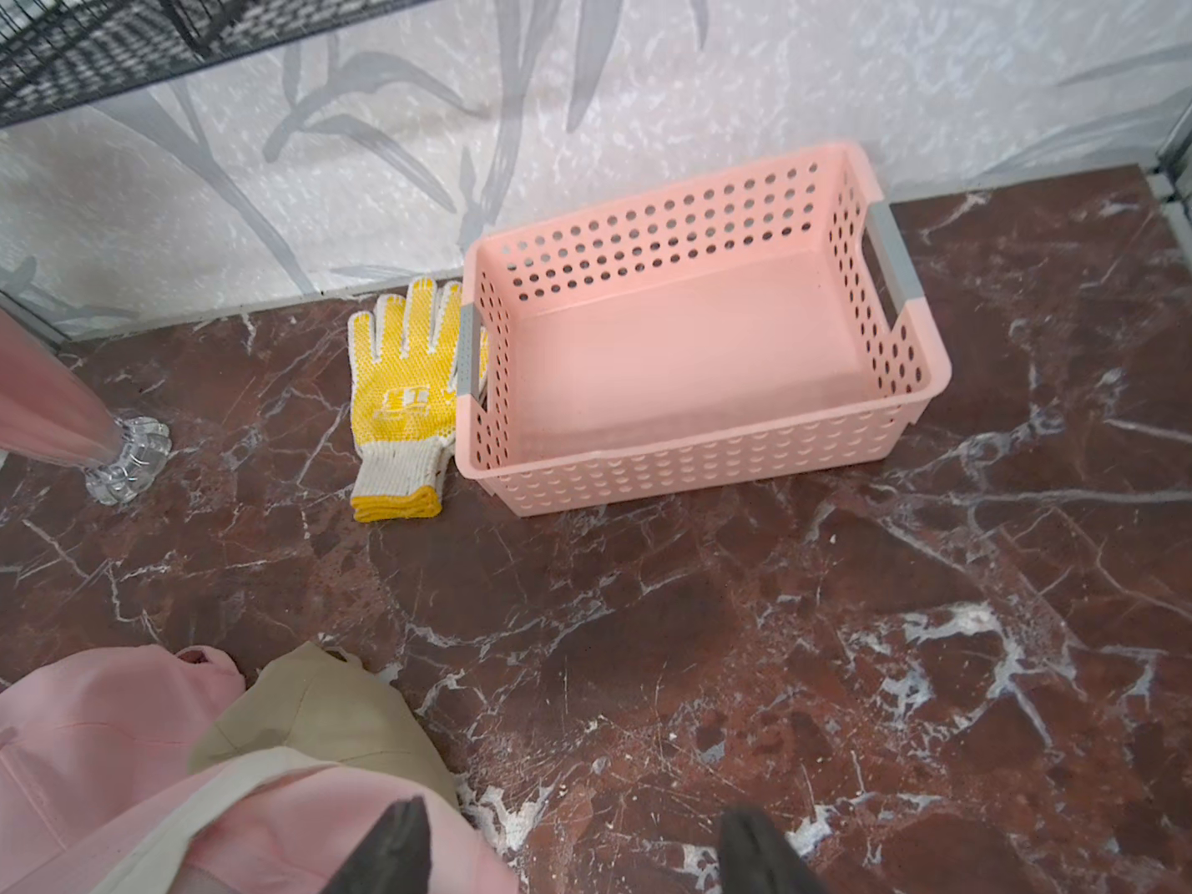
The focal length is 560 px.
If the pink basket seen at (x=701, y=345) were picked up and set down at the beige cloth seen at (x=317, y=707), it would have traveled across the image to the left.
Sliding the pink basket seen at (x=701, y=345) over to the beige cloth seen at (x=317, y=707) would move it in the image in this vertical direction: down.
